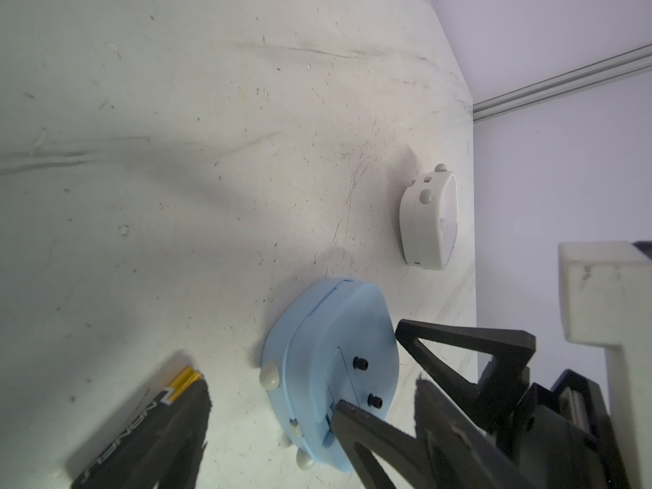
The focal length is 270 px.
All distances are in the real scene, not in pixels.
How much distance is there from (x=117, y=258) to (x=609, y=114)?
2.679 ft

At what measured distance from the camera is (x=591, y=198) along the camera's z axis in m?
0.561

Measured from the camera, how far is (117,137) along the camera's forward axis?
0.108m

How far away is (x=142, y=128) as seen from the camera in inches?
4.53

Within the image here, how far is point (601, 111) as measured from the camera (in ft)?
1.855

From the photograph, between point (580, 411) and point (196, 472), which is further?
point (580, 411)

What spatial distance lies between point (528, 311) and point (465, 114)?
0.409m

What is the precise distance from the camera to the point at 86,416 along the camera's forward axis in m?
0.097

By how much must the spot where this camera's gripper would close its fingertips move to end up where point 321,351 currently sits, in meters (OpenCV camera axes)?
(0.001, 0.003, 0.048)

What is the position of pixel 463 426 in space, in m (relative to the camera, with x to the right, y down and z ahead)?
(0.037, 0.046, 0.076)

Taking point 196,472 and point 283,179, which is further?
point 283,179

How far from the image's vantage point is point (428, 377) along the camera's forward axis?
355 mm

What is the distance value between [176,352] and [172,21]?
14.6 cm

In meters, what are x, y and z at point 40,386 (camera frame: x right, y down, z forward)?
(-0.096, 0.045, 0.088)

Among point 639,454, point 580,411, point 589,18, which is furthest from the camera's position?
point 589,18

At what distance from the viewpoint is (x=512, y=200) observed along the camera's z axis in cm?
63.7

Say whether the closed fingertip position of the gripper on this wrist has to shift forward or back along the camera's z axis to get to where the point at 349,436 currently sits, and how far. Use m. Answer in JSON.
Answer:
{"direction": "forward", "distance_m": 0.037}

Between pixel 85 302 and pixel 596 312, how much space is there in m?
0.179

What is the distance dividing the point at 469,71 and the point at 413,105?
345 millimetres

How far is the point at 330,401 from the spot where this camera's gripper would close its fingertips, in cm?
5.9

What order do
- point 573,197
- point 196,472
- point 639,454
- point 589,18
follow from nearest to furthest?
point 196,472 < point 639,454 < point 589,18 < point 573,197

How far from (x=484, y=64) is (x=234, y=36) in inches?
24.04

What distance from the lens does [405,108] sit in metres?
0.341

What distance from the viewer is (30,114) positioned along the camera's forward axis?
0.290ft

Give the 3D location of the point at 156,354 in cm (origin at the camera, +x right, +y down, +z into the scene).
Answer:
(-7.4, 4.5, 11.6)

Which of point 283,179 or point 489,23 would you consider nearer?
point 283,179

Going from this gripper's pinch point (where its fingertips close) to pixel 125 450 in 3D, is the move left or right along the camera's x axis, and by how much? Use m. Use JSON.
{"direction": "left", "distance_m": 0.068}
